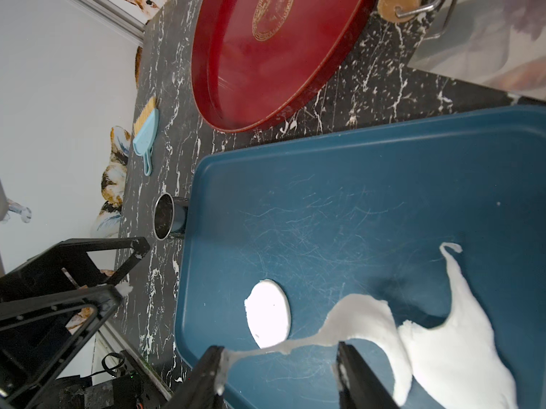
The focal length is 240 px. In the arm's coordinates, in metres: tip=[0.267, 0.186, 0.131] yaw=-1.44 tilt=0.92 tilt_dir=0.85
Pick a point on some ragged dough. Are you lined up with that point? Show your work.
Ragged dough: at (463, 359)
Going straight down, the gripper lands at: (374, 317)
Offset right in the image ≈ 0.047 m
Offset up in the image ≈ -0.018 m
Image right, in the arm's axes = (cos(yaw), sin(yaw)) = (cos(-1.44), sin(-1.44)) = (0.130, -0.991)
Image up, in the arm's axes = (-sin(yaw), cos(yaw)) = (0.991, 0.130)
Move = offset right × image right + offset up × image up = 0.047 × (0.130, -0.991) + (-0.018) × (0.991, 0.130) = (-0.012, -0.049) m
New position = tip + move = (0.267, 0.186) + (-0.012, -0.049) = (0.255, 0.137) m
Length of the move = √((-0.012)² + (-0.049)²) = 0.050 m
Lined up (within 0.02 m)? 0.050 ≥ 0.02, so no
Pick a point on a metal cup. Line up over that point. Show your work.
Metal cup: at (166, 221)
Going straight down, the gripper lands at: (374, 317)
Offset right in the image ≈ -0.328 m
Offset up in the image ≈ 0.097 m
Image right, in the arm's axes = (cos(yaw), sin(yaw)) = (cos(-1.44), sin(-1.44)) = (0.130, -0.991)
Image up, in the arm's axes = (-sin(yaw), cos(yaw)) = (0.991, 0.130)
Move = offset right × image right + offset up × image up = -0.328 × (0.130, -0.991) + 0.097 × (0.991, 0.130) = (0.053, 0.338) m
New position = tip + move = (0.267, 0.186) + (0.053, 0.338) = (0.320, 0.524) m
Length of the move = √(0.053² + 0.338²) = 0.342 m
Lined up to begin with (within 0.02 m)? 0.342 ≥ 0.02, so no
